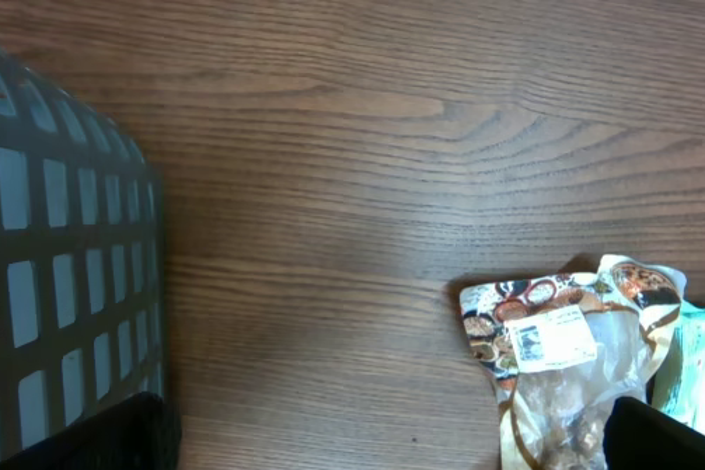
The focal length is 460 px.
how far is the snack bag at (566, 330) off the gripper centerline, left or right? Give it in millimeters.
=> It's 112 millimeters to the right.
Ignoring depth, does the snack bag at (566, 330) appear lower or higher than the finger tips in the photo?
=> In the photo, the snack bag at (566, 330) appears higher than the finger tips.
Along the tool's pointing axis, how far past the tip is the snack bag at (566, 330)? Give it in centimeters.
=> That'd be 16.7 centimeters.
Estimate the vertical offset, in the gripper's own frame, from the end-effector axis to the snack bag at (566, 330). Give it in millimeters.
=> Shift 98 millimeters down.
